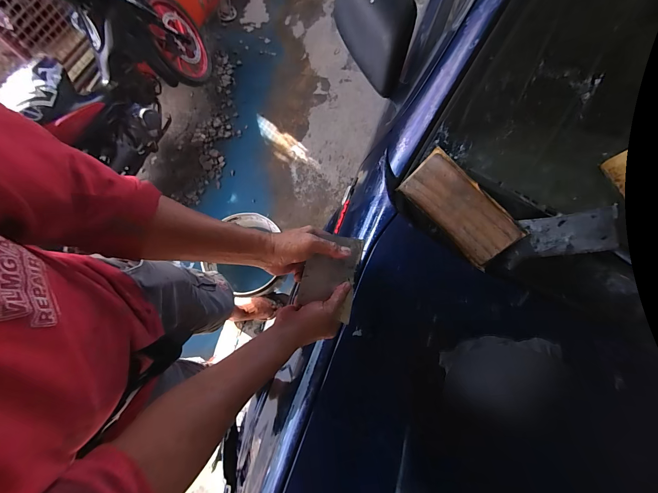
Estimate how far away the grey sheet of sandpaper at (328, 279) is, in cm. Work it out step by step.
Edge pixels: (361, 239), (341, 322)
Real size: about 14.1 cm
Size in pixels = sqrt((361 - 341)^2 + (322 - 239)^2) = 85 px
Focal length: about 300 px
Distance = focal length * real size / size in pixels = 300 * 14.1 / 85 = 49.8 cm
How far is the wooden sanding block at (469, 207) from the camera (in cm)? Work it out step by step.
Edge pixels: (418, 166), (503, 250)
Real size: about 23.5 cm
Size in pixels = sqrt((503 - 418)^2 + (250 - 166)^2) = 120 px
Distance = focal length * real size / size in pixels = 300 * 23.5 / 120 = 58.8 cm
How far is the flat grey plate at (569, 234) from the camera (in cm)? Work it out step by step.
Edge pixels: (522, 240), (616, 224)
Real size: about 17.0 cm
Size in pixels = sqrt((616 - 522)^2 + (240 - 224)^2) = 95 px
Distance = focal length * real size / size in pixels = 300 * 17.0 / 95 = 53.7 cm
